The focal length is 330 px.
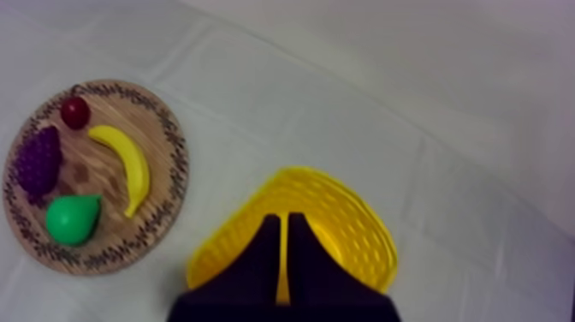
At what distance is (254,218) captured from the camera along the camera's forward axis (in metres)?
0.40

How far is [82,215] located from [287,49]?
1.462 ft

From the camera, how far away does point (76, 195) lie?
358 mm

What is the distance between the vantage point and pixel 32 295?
12.39 inches

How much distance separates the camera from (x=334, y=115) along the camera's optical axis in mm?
557

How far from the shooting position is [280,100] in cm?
54.1

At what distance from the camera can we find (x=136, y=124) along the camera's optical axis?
45.4cm

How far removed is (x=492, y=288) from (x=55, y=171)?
0.74 m

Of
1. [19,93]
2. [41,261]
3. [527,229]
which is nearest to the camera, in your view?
[41,261]

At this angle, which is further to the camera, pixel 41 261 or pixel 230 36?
pixel 230 36

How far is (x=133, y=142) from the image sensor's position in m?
0.41

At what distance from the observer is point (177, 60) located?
52.6cm

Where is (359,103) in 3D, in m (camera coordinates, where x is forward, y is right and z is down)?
(0.583, 0.112, -0.106)

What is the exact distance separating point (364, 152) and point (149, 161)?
13.22 inches

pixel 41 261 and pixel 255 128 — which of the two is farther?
pixel 255 128

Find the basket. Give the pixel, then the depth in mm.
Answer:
(351,214), 414 mm

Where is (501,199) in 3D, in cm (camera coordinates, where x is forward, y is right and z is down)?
(58.4, 41.8, 7.5)

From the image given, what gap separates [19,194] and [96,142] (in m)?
0.15
